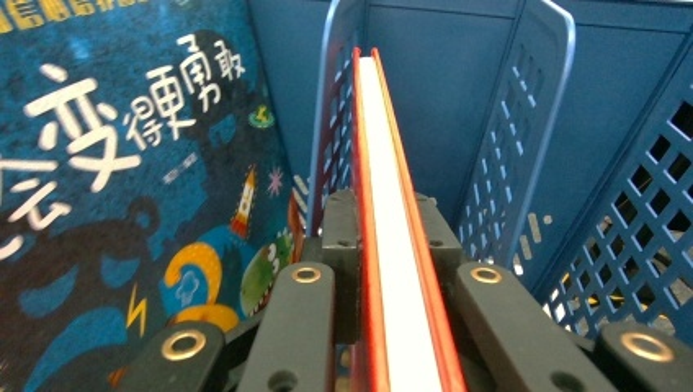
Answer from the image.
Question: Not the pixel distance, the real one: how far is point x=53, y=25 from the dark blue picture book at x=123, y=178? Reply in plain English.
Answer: Roughly 5.2 centimetres in a straight line.

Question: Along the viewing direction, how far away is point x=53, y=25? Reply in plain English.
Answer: 10.5 centimetres.

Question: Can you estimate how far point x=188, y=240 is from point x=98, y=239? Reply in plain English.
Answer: My estimate is 4.6 centimetres.

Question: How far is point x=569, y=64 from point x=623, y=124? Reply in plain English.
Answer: Just about 12.3 centimetres.

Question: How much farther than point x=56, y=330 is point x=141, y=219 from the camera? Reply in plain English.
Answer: That's about 2.8 centimetres.

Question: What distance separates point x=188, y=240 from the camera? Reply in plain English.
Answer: Approximately 16.7 centimetres.

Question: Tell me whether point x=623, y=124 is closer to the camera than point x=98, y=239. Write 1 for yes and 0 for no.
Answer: 0

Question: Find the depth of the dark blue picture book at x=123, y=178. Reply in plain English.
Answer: That's 13.2 centimetres.

